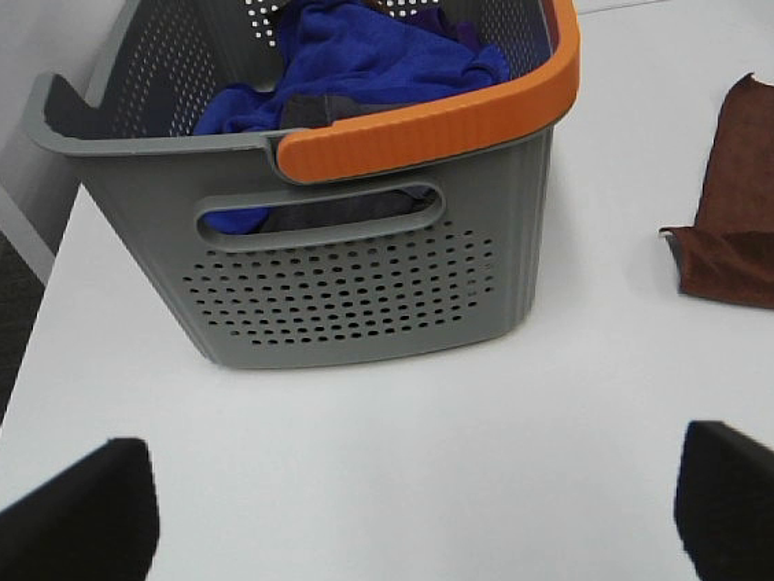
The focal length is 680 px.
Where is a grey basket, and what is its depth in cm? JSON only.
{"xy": [435, 278], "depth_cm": 37.8}
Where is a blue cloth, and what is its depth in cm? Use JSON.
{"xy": [345, 48], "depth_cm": 59.0}
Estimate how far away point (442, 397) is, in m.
0.419
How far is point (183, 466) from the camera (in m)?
0.408
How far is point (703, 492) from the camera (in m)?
0.112
